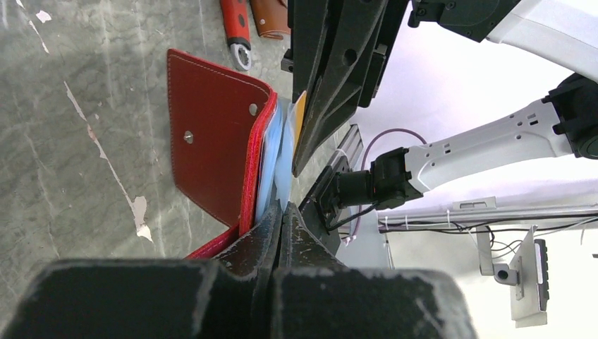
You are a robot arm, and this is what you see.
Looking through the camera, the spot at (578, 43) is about 25.9 centimetres away.
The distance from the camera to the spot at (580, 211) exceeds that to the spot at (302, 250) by 60.3 centimetres.
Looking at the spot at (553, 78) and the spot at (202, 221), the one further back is the spot at (553, 78).
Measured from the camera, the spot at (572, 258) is 78.0 centimetres away.
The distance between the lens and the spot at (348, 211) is 60.4 centimetres.
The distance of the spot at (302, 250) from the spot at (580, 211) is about 88.4 centimetres.
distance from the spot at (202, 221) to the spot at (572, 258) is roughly 96.3 centimetres
